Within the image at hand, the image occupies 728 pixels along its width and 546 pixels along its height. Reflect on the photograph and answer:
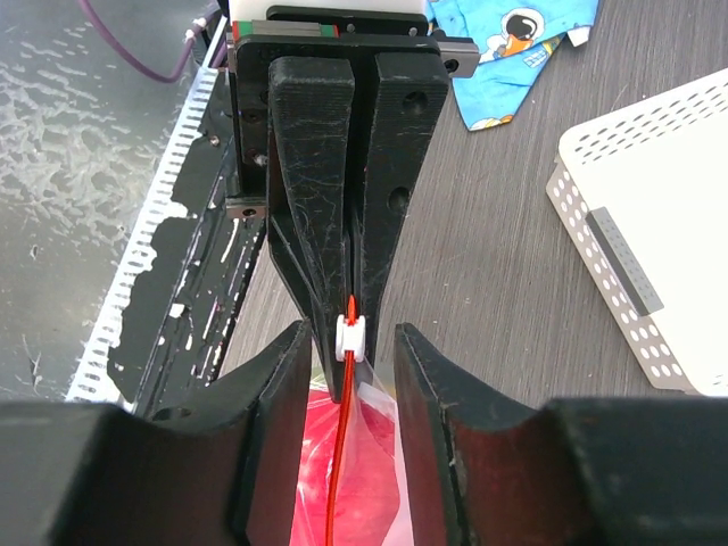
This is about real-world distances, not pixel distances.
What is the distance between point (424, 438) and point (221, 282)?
367 mm

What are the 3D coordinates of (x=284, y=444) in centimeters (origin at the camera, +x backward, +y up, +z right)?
(-9.4, -3.5, -1.5)

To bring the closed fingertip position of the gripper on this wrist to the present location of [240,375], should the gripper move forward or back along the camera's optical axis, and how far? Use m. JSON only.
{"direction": "back", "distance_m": 0.053}

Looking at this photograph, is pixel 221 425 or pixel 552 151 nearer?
pixel 221 425

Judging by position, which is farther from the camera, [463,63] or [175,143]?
[175,143]

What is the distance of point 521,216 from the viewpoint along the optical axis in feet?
1.325

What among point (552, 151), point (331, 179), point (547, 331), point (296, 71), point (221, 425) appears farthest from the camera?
point (552, 151)

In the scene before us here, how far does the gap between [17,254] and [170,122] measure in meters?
0.204

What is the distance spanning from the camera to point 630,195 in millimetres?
396

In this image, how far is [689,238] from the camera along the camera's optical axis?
1.246ft

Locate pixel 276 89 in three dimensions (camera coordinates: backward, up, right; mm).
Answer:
(-117, 50, -21)

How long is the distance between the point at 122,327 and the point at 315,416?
1.015 feet

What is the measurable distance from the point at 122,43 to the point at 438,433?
60.0cm

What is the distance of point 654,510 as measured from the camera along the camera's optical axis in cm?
3.0

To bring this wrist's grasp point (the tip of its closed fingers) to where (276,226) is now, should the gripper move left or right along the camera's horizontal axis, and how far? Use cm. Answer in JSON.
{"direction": "left", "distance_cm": 3.1}

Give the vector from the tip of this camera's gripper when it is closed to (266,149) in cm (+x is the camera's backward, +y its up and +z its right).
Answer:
(-0.6, 6.2, -2.9)

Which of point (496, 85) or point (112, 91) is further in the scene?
point (112, 91)

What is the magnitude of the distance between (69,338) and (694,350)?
0.505m

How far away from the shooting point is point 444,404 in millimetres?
79

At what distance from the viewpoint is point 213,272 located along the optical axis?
16.58 inches

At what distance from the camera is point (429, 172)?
1.395 ft

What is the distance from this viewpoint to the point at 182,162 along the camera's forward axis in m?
0.455

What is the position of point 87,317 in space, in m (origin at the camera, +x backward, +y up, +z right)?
(-0.422, -0.038, -0.258)

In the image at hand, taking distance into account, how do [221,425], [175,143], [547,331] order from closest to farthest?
[221,425], [547,331], [175,143]

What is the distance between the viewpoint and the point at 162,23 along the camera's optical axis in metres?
0.511

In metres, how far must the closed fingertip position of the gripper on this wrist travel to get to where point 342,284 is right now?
0.017

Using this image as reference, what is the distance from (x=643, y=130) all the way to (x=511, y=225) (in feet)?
0.419
